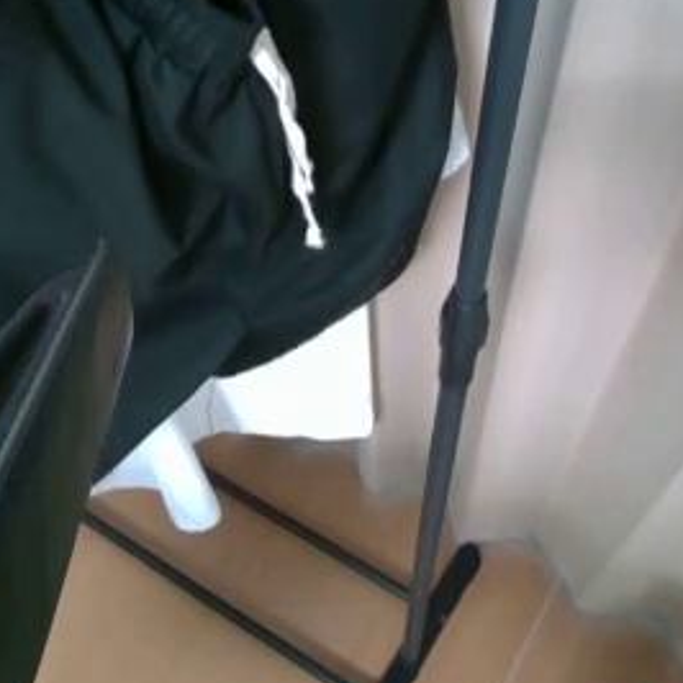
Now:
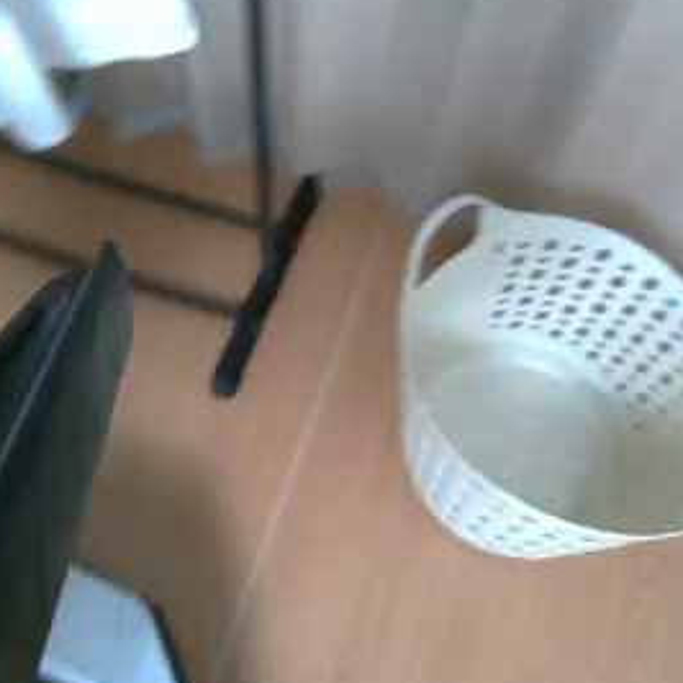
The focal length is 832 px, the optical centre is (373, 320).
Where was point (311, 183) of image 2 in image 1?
[472, 551]
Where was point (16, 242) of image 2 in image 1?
[166, 559]
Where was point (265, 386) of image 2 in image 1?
out of view
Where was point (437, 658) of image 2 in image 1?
out of view
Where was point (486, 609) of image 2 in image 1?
out of view
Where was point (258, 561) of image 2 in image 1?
out of view
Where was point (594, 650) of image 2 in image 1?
out of view
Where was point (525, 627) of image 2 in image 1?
out of view
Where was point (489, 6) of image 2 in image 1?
out of view
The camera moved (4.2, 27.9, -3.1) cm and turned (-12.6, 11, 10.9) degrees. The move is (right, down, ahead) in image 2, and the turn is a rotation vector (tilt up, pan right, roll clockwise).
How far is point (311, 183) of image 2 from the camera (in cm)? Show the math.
Match in image 1: (472, 551)
Lens distortion: small
With the camera's turn undone = (472, 551) rotated by (12.6, -11, -10.9) degrees = (335, 355)
Disparity in y = 355 - 183 = 172 px
Pixels from centre = 355 - 320 = 35 px
Depth = (focal length * move down - pixels from centre * move ahead) / disparity = (832 * 27.9 - 35 * (-3.1)) / 172 = (23212.8 - (-108.5)) / 172 = 23321.3 / 172 = 135.6 cm
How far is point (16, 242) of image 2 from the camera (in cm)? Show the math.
Match in image 1: (166, 559)
Lens distortion: small
With the camera's turn undone = (166, 559) rotated by (12.6, -11, -10.9) degrees = (34, 429)
Disparity in y = 429 - 242 = 187 px
Pixels from centre = 429 - 320 = 109 px
Depth = (focal length * move down - pixels from centre * move ahead) / disparity = (832 * 27.9 - 109 * (-3.1)) / 187 = (23212.8 - (-337.9)) / 187 = 23550.7 / 187 = 125.9 cm
